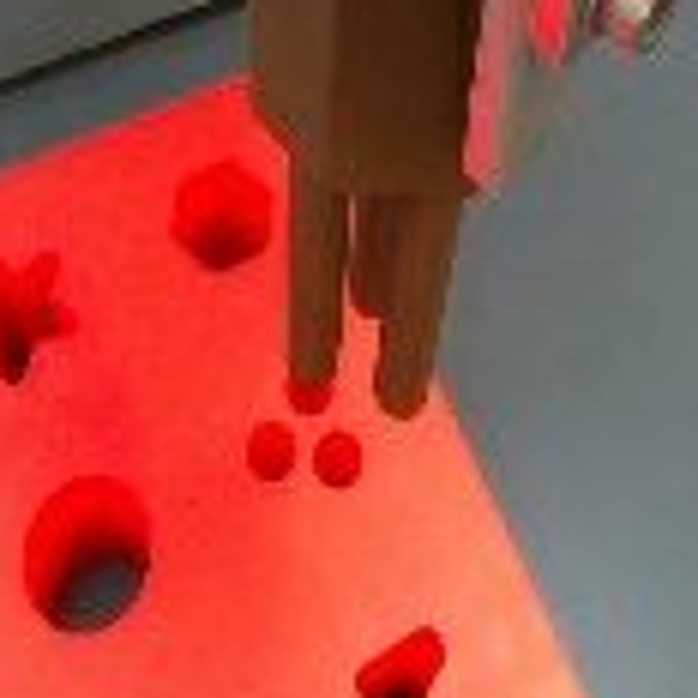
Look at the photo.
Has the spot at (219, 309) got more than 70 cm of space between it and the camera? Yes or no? No.
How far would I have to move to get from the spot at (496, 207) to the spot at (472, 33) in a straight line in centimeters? Somewhere around 27.1 cm.
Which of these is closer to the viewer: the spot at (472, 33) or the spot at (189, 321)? It looks like the spot at (472, 33) is nearer.
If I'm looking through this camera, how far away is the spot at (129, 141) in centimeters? I'd estimate 32.3 cm.
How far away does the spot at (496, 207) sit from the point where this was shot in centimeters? 39.1 cm.
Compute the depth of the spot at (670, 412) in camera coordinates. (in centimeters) The camera is 36.3 cm from the spot at (670, 412).
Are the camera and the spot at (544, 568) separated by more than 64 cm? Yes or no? No.
